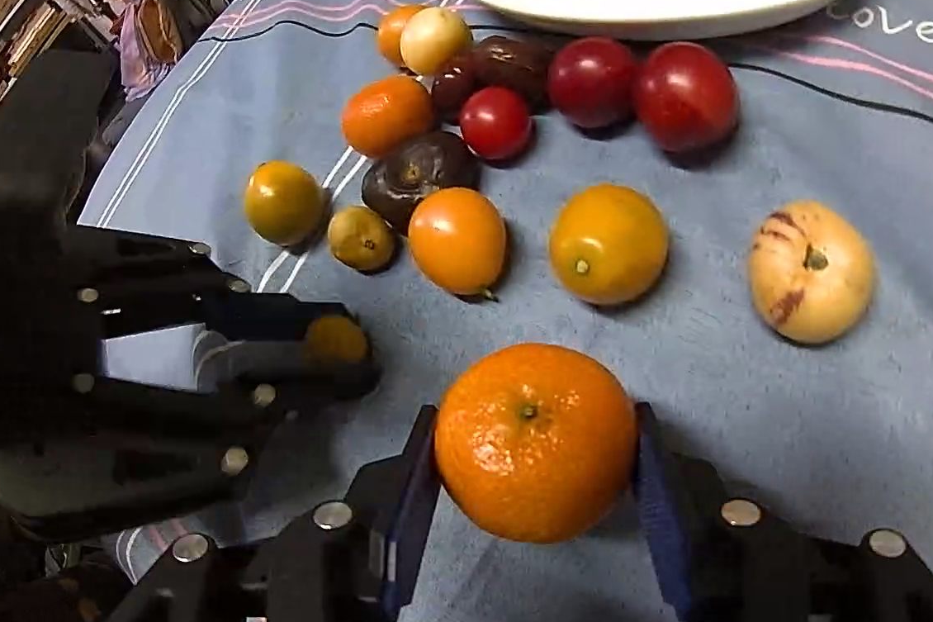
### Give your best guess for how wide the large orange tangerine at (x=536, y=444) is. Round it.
Approx. 4 centimetres.

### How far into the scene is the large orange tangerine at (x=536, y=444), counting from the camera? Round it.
Approx. 9 centimetres.

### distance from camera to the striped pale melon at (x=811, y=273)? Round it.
Approx. 13 centimetres.

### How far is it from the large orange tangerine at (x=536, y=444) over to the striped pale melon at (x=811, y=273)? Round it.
Approx. 9 centimetres.

